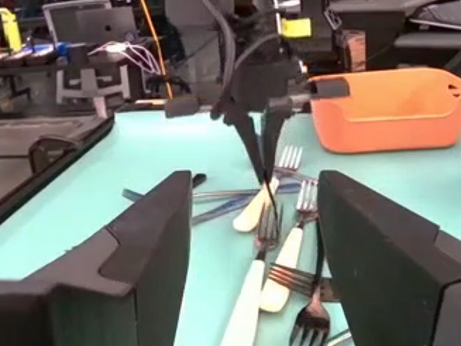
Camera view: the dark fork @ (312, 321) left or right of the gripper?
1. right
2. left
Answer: 1
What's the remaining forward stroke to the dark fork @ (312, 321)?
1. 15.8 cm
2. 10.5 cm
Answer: 1
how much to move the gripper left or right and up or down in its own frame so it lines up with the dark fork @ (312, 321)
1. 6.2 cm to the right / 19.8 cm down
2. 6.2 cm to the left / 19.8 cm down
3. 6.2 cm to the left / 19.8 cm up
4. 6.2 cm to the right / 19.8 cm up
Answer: 1
